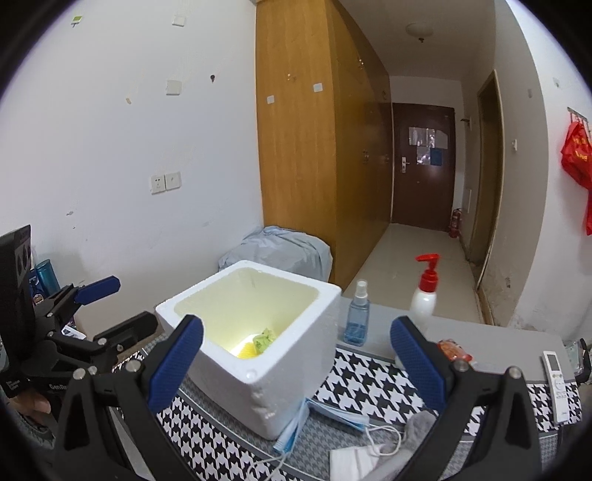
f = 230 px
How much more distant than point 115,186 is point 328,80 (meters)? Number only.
0.32

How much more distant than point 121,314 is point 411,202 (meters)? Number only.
2.43

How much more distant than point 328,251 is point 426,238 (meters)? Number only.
1.44

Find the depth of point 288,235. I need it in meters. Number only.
1.54

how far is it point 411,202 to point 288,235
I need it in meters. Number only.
2.69

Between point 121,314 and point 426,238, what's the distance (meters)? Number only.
3.45

